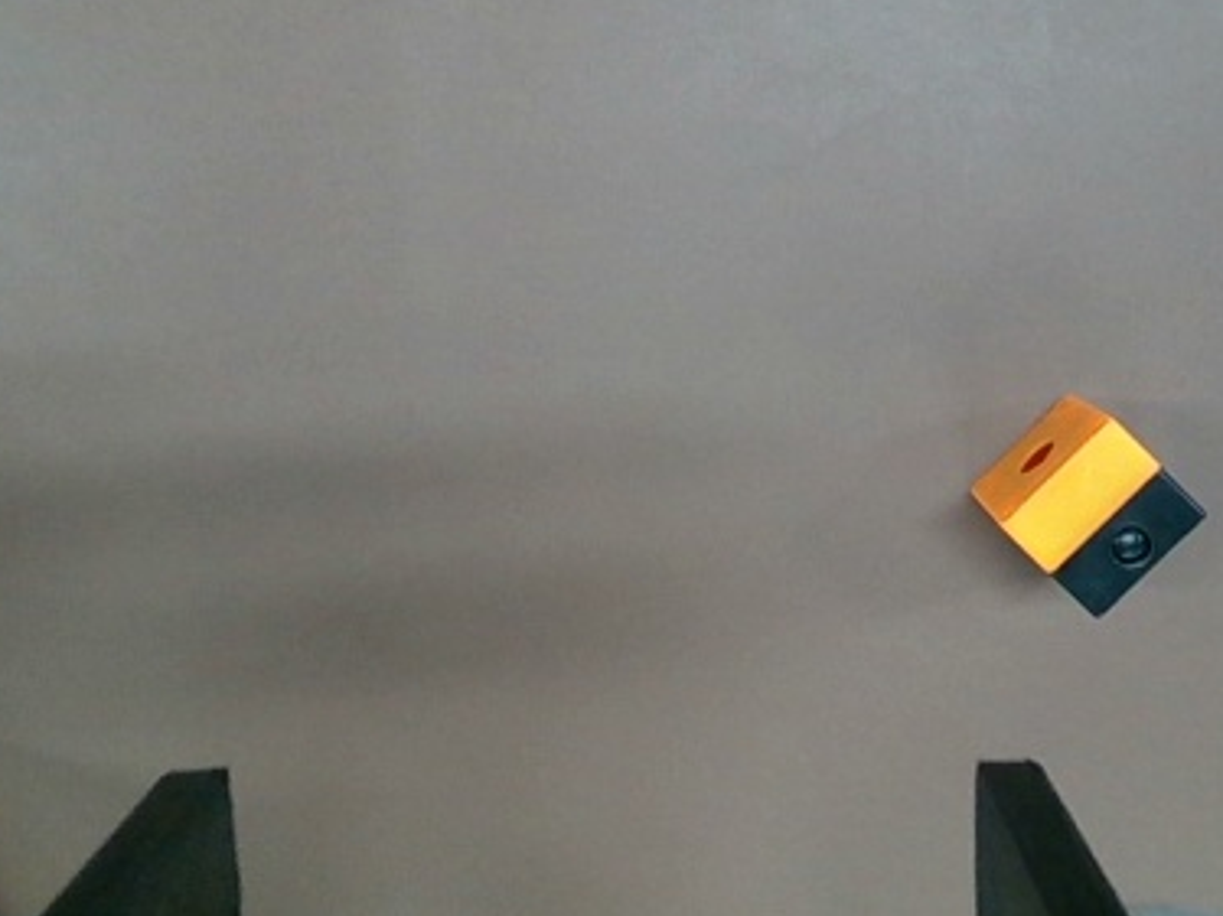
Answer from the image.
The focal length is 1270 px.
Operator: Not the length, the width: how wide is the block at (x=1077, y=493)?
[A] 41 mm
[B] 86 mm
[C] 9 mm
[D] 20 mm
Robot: [B] 86 mm
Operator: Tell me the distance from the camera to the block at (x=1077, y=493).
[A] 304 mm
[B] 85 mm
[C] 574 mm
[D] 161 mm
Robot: [C] 574 mm
